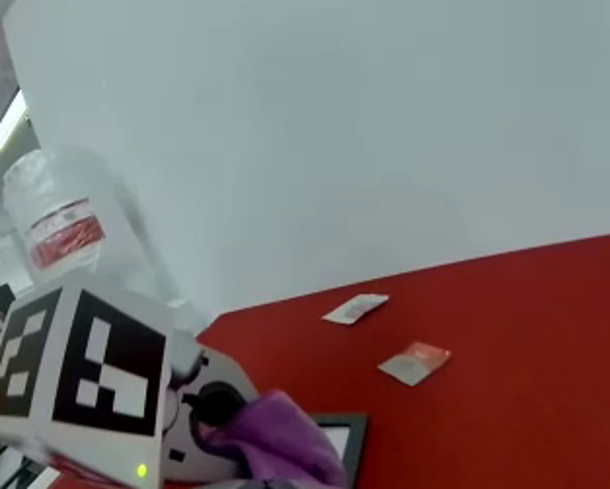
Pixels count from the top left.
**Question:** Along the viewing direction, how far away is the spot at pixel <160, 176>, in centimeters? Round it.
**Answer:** Approximately 72 cm.

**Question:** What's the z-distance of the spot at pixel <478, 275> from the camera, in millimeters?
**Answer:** 514 mm from the camera.

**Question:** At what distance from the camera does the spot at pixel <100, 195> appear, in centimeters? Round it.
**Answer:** It's about 61 cm away.

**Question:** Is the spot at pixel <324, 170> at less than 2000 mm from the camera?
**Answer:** Yes

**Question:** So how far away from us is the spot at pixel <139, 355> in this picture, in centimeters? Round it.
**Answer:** Approximately 11 cm.

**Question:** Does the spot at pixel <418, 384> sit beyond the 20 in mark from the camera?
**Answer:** No

